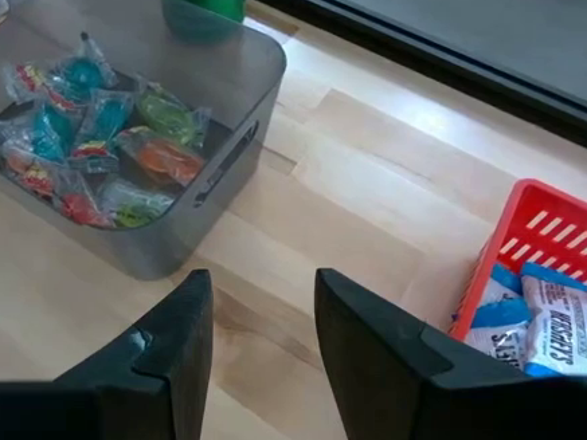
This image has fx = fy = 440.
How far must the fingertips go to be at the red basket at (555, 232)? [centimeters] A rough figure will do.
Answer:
20
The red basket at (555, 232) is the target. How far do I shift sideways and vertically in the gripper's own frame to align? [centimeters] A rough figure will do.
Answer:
right: 16, down: 3
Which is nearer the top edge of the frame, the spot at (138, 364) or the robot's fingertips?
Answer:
the robot's fingertips
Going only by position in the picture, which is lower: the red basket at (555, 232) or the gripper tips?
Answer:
the gripper tips
